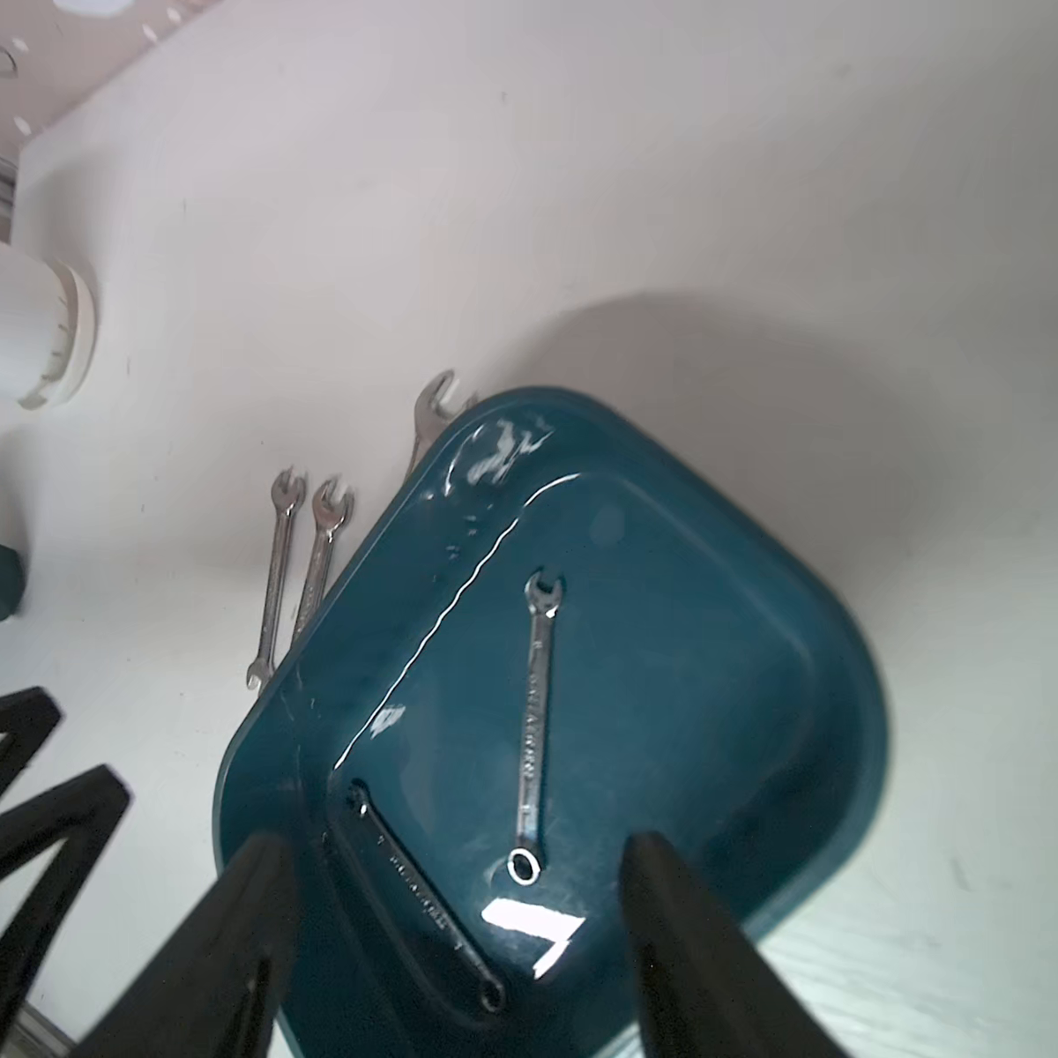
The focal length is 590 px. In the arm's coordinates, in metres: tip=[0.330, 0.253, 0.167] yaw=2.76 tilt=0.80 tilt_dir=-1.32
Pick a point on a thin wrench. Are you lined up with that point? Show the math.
Thin wrench: at (491, 989)
Spot straight below the gripper: (664, 724)
Gap right in the image ≈ -0.075 m
Gap up in the image ≈ -0.106 m
Image right, in the arm's axes = (cos(yaw), sin(yaw)) = (cos(2.76), sin(2.76)) = (-0.928, 0.372)
Image up, in the arm's axes = (-sin(yaw), cos(yaw)) = (-0.372, -0.928)
Move = gap right × image right + gap up × image up = -0.075 × (-0.928, 0.372) + (-0.106) × (-0.372, -0.928) = (0.109, 0.070) m
New position = tip + move = (0.330, 0.253) + (0.109, 0.070) = (0.439, 0.323) m
Distance to move = √(0.109² + 0.070²) = 0.130 m
Lined up (within 0.02 m)? 0.130 ≥ 0.02, so no
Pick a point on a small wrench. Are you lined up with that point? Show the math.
Small wrench: at (545, 600)
Spot straight below the gripper: (664, 724)
Gap right in the image ≈ -0.047 m
Gap up in the image ≈ 0.044 m
Image right, in the arm's axes = (cos(yaw), sin(yaw)) = (cos(2.76), sin(2.76)) = (-0.928, 0.372)
Image up, in the arm's axes = (-sin(yaw), cos(yaw)) = (-0.372, -0.928)
Move = gap right × image right + gap up × image up = -0.047 × (-0.928, 0.372) + 0.044 × (-0.372, -0.928) = (0.027, -0.058) m
New position = tip + move = (0.330, 0.253) + (0.027, -0.058) = (0.357, 0.195) m
Distance to move = √(0.027² + (-0.058)²) = 0.064 m
Lined up (within 0.02 m)? 0.064 ≥ 0.02, so no
